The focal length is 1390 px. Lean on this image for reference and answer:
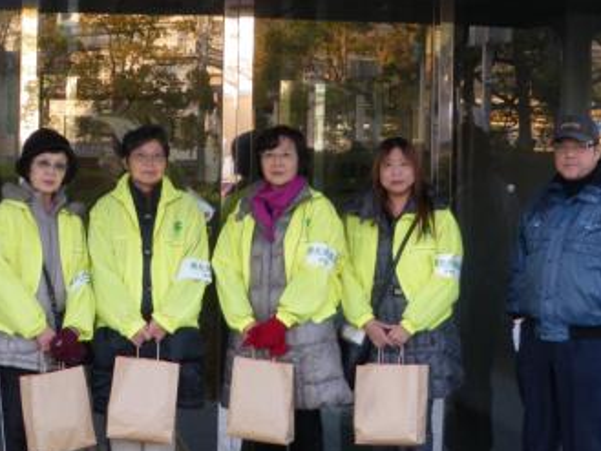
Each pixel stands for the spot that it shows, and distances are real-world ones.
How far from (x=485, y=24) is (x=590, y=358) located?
1.97 metres

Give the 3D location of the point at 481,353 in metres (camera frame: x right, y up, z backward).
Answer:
(0.94, -0.67, -7.22)

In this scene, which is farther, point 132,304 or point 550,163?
point 550,163

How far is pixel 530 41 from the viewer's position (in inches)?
280

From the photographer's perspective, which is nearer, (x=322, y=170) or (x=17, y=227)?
(x=17, y=227)

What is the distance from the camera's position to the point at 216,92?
6.85 metres

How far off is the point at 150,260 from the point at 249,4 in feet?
4.99

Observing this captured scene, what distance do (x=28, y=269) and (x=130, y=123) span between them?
115 centimetres

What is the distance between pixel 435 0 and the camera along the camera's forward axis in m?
7.02

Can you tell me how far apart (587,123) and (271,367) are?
5.68ft

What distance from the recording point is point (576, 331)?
19.6 feet

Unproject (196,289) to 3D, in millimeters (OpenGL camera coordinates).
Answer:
(-455, -279, -6049)

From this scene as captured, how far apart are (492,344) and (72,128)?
2.42 m

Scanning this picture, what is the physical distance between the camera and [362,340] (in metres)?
6.25

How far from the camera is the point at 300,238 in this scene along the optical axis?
6.06 meters

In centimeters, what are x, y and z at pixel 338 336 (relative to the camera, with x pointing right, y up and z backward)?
(18, -51, -637)

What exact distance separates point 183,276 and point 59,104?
129cm

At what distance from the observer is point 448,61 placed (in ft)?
23.0

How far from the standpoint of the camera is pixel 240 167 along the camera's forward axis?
22.4 ft

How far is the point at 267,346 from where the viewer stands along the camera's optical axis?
5.88m
